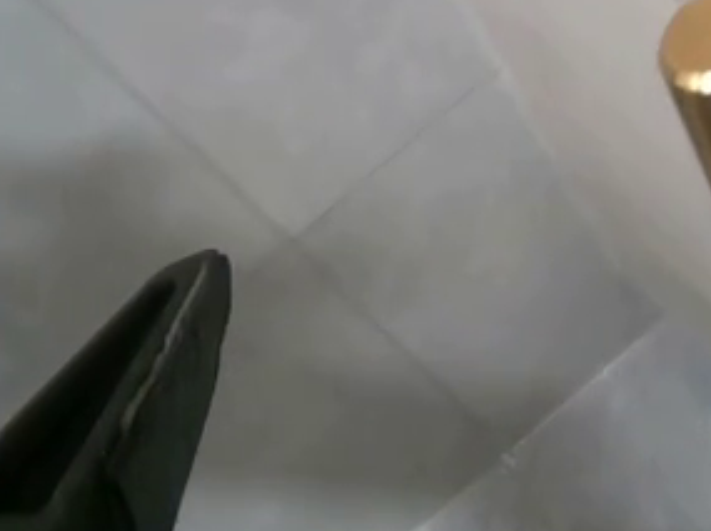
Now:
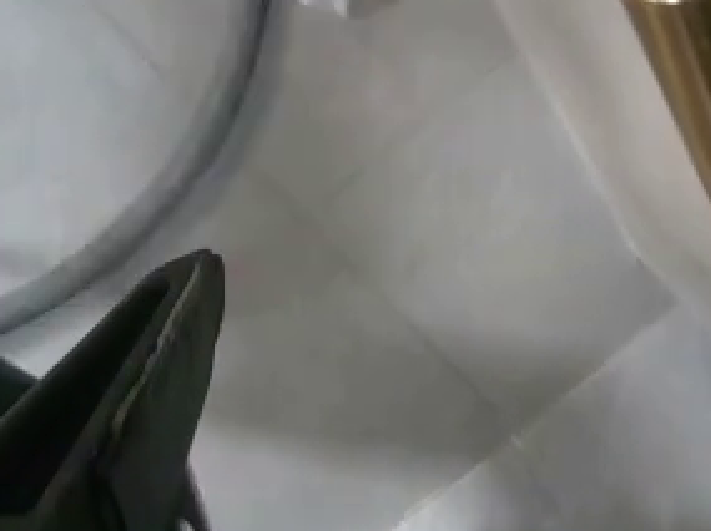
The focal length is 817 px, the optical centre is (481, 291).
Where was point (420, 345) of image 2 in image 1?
[409, 368]
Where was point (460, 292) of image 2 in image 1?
[447, 314]
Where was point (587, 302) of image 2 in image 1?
[572, 320]
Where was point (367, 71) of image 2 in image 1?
[351, 100]
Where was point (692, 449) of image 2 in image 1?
[681, 462]
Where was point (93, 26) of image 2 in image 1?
[81, 63]
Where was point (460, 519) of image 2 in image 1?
out of view
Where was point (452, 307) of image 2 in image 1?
[440, 330]
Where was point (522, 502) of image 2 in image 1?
[515, 521]
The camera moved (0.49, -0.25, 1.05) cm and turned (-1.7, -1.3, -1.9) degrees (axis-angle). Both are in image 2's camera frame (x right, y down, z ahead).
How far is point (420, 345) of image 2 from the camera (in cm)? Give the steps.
In image 1: (409, 368)
Lens distortion: small
Without the rotation = (409, 368) rotated by (1.7, 1.3, 1.9) degrees = (426, 341)
Parallax in x = 426 - 420 = 6 px, too small to triangulate
Depth: about 76.3 cm
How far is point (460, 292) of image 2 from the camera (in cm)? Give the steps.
In image 1: (447, 314)
Lens distortion: small
Without the rotation = (447, 314) rotated by (1.7, 1.3, 1.9) degrees = (465, 289)
Parallax in x = 465 - 460 = 5 px, too small to triangulate
Depth: about 74.0 cm
